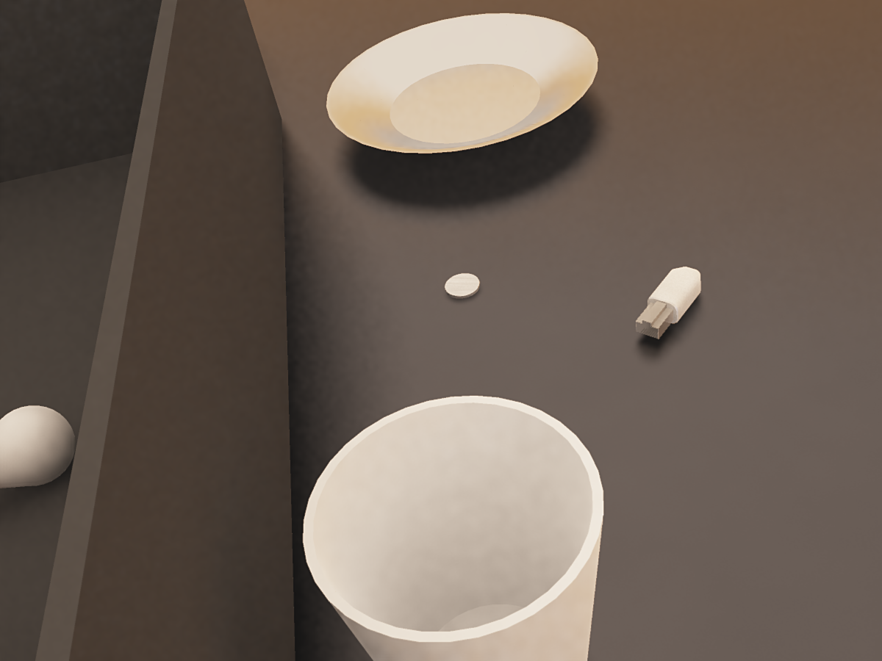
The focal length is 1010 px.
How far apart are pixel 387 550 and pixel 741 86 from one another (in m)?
0.412

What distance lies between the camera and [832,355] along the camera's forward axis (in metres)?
0.446

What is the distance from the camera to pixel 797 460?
16.05 inches

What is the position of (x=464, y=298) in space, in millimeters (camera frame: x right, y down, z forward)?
(12, -16, 519)

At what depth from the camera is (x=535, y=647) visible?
10.96 inches

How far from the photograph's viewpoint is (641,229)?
535mm

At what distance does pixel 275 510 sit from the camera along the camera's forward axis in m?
0.403

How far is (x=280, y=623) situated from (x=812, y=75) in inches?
18.11

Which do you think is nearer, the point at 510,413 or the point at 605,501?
the point at 510,413

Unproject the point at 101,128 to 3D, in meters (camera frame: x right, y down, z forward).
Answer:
(-0.225, -0.134, 0.673)

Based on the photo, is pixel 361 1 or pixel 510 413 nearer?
pixel 510 413

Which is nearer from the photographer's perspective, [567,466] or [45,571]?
[567,466]

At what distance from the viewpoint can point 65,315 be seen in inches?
22.16

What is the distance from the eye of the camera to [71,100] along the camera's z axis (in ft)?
2.158

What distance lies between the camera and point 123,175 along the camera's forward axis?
66.7cm

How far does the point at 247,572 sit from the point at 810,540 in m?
0.207

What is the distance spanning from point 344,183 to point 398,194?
0.040 meters
